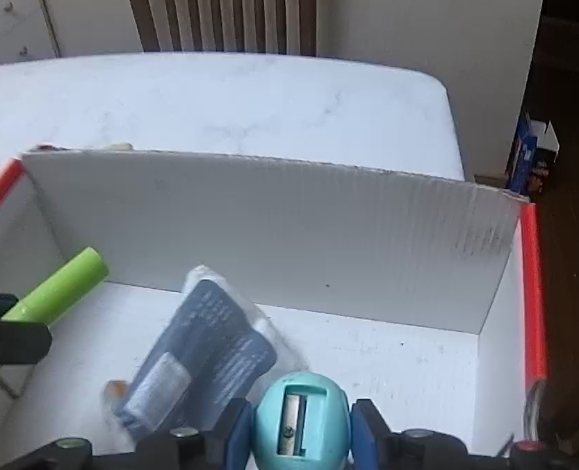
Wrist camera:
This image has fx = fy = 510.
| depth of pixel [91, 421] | 0.270 meters |
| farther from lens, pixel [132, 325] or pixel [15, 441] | Pixel [132, 325] |
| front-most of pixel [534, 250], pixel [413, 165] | Pixel [534, 250] |
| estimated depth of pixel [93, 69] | 0.589 meters |
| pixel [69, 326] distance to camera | 0.318 meters |
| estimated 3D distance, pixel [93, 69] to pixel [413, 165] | 0.413 meters |
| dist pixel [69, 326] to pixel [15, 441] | 0.087 meters |
